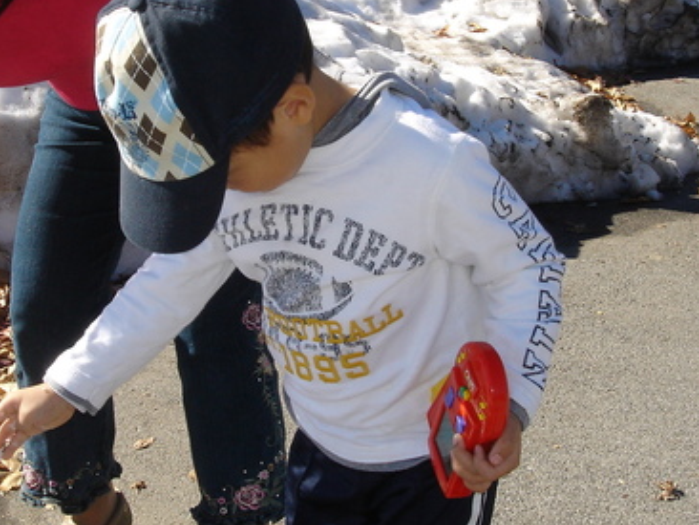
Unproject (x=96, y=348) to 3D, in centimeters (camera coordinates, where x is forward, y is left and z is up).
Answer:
(217, 45, -15)

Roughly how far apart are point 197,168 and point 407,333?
534mm

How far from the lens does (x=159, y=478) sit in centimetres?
355

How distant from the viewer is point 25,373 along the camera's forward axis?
279cm

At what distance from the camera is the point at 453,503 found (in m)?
2.13

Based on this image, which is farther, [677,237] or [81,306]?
[677,237]

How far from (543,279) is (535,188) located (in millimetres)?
3939

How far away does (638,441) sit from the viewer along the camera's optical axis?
370cm

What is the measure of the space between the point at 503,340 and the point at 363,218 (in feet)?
0.99

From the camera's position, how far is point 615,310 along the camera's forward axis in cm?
469

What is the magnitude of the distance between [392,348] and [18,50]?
1025 millimetres

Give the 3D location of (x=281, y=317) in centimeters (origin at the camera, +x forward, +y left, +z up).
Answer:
(221, 12, -10)

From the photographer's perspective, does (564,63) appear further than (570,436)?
Yes

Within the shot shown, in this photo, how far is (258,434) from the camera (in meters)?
2.76

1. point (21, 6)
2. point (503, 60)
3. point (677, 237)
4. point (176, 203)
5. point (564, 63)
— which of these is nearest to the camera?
point (176, 203)

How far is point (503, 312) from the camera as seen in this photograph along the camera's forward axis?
78.7 inches

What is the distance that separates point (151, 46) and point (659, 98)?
6.82m

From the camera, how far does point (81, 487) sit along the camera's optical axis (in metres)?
2.89

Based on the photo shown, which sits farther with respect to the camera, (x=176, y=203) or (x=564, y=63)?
(x=564, y=63)

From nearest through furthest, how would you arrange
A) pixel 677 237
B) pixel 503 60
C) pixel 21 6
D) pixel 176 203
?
pixel 176 203 → pixel 21 6 → pixel 677 237 → pixel 503 60

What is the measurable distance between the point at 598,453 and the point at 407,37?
4274mm

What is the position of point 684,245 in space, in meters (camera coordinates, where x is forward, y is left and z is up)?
(5.37, -1.45, 0.08)

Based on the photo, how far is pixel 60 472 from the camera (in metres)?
2.85
